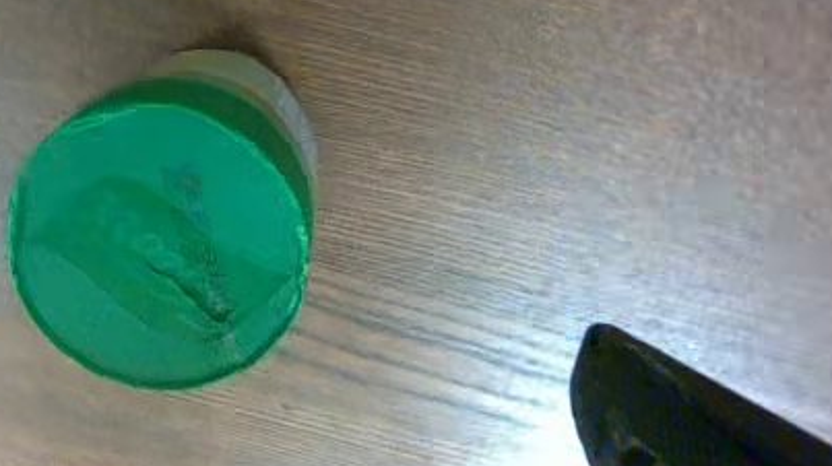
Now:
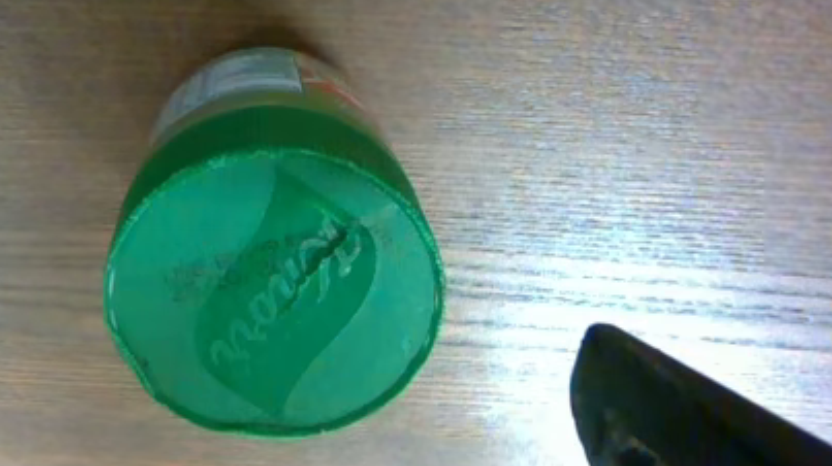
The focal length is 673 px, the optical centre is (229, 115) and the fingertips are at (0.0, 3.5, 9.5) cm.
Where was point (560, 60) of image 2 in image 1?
[651, 160]
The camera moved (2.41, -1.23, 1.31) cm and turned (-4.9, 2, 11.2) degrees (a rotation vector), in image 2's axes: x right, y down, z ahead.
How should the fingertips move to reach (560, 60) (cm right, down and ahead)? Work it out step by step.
Same point in image 1: (651, 160)
Lens distortion: small
Corrected for the turn = (651, 160) rotated by (4.9, -2, -11.2) degrees = (615, 23)
Parallax in x = 615 − 560 = 55 px
Pixels from centre = 615 − 229 = 386 px
Depth = (focal length × move right − pixels from centre × move ahead) ÷ parallax = (673 × 2.41 − 386 × 1.31) ÷ 55 = (1621.93 − 505.66) ÷ 55 = 1116.27 ÷ 55 = 20.3 cm
Right of the camera = (x − centre x) × depth ÷ focal length = (560 − 229) × 20.3 ÷ 673 = 10.0 cm
Down from the camera = (y − centre y) × depth ÷ focal length = (60 − 115) × 20.3 ÷ 673 = -1.7 cm
From the fingertips = (right, down, depth) − fingertips = (10.0, -1.7, 20.3) − (0.0, 3.5, 9.5) = (10.0, -5.2, 10.8) cm
Is that point where the fingertips would close? no
